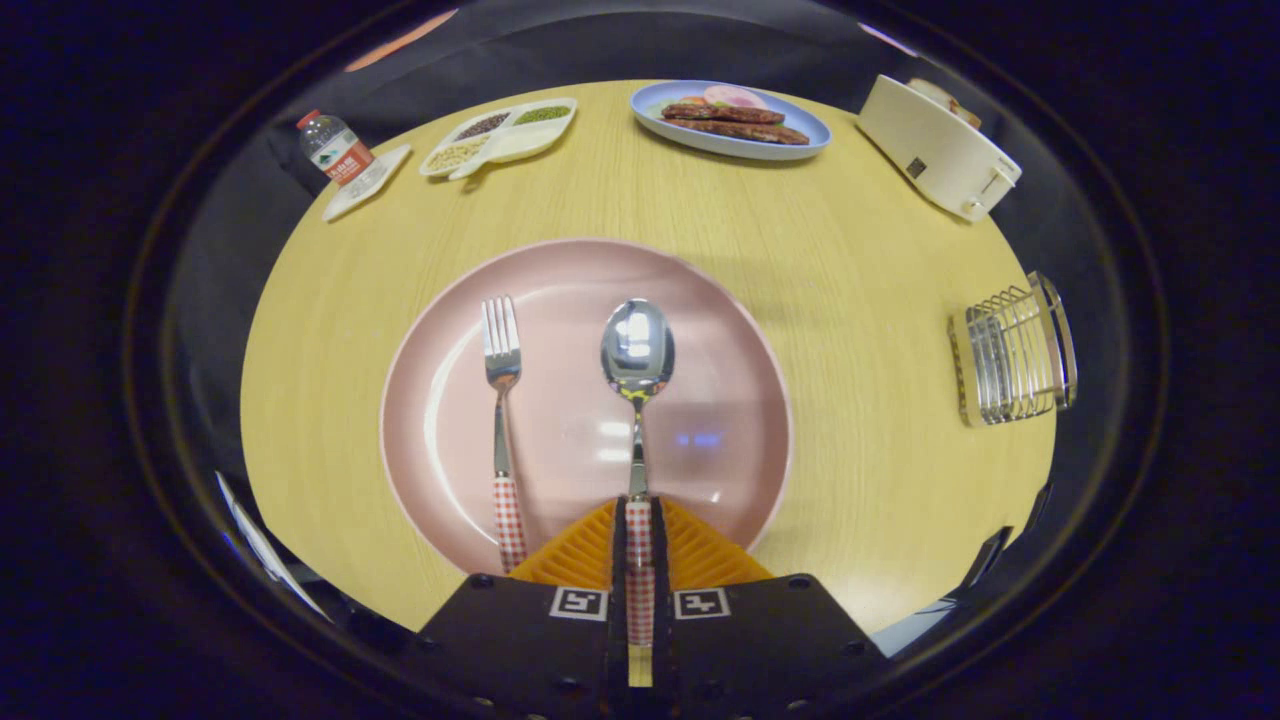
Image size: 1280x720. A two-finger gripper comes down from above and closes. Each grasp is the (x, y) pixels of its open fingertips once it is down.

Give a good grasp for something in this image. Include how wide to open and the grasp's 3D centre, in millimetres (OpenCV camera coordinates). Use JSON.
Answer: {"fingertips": [[481, 497], [545, 500]], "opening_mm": 35, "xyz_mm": [-66, 74, 134]}

